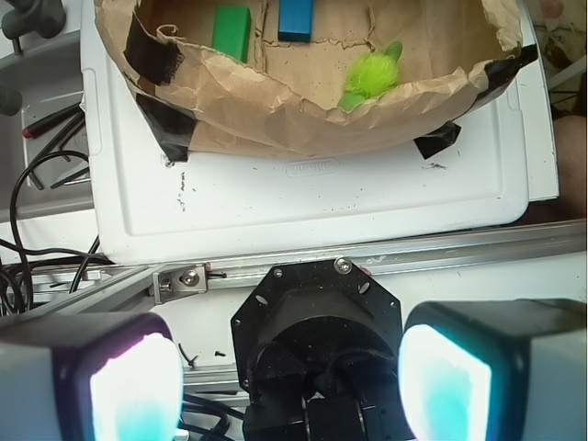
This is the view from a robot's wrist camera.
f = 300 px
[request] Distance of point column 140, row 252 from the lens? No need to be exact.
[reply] 0.30m
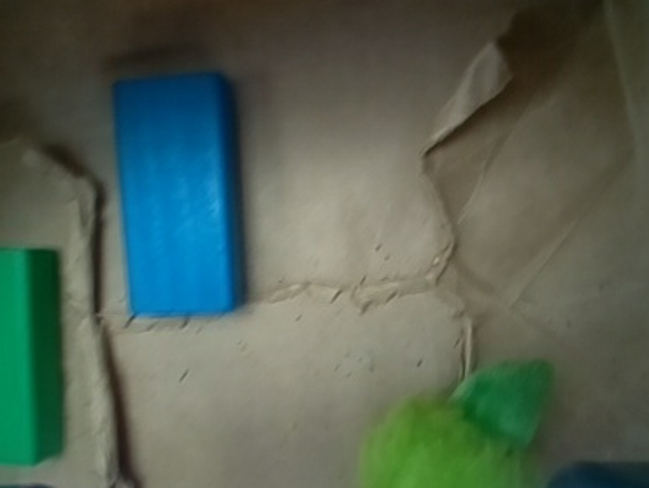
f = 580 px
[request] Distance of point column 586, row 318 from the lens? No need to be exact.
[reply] 0.16m
